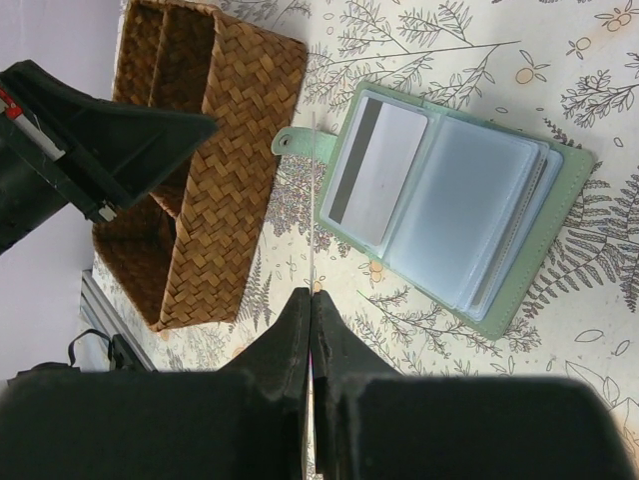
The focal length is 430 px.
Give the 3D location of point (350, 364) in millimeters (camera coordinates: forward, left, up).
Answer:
(82, -6, -24)

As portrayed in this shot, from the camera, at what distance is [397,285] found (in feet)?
0.920

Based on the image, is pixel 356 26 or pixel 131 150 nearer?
pixel 131 150

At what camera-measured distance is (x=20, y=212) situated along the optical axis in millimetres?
253

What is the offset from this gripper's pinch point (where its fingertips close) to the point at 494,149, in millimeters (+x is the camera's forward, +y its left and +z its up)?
(73, -92, 66)

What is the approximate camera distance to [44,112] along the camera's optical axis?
240 mm

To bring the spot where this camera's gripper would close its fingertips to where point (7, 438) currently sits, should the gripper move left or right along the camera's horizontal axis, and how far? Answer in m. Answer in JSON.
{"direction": "left", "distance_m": 0.020}

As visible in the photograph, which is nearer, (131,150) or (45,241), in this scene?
(131,150)

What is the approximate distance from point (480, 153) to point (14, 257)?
760 mm

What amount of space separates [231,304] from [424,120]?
0.244 metres

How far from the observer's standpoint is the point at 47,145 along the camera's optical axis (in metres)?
0.239

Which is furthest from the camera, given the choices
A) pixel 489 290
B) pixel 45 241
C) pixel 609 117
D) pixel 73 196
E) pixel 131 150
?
pixel 45 241

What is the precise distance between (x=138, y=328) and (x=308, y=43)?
451 mm

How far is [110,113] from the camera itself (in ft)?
0.864

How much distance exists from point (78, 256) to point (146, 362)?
30.7cm

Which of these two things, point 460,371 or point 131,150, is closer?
point 460,371

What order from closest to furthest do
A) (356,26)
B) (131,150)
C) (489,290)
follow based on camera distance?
(489,290), (131,150), (356,26)

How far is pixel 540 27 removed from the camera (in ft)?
0.705

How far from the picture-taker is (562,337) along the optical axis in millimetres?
209

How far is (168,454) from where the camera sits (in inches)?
1.15

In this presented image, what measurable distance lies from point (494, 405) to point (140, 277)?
451mm

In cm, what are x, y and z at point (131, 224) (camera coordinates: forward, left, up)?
(49.0, 21.5, 1.8)

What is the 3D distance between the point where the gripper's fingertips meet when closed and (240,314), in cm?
27.7

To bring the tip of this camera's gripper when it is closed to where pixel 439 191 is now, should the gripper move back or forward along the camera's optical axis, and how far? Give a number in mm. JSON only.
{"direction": "forward", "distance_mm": 99}

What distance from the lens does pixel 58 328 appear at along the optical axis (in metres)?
0.796

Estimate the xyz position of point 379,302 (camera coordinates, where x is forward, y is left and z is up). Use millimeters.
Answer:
(290, -40, -42)

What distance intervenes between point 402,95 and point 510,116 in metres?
0.071
